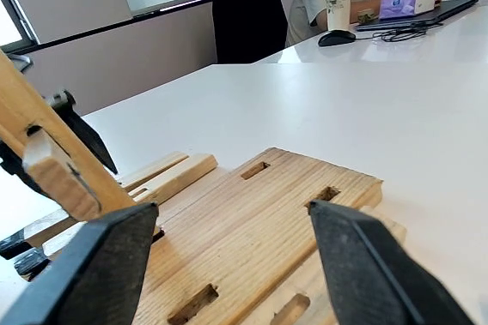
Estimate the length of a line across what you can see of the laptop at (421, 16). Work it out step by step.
Real size ≈ 28.9 cm
Edges: (372, 30), (475, 2)
Size in the image = √((475 − 372)² + (30 − 2)²) = 107 px
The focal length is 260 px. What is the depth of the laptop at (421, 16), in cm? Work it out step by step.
Depth = focal length × real size ÷ size in the image = 260 × 28.9 ÷ 107 = 70.2 cm
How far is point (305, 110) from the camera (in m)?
0.42
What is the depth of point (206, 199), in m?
0.25
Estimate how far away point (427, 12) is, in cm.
73.6
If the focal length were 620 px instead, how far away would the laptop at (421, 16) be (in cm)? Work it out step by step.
Depth = focal length × real size ÷ size in the image = 620 × 28.9 ÷ 107 = 167.5 cm
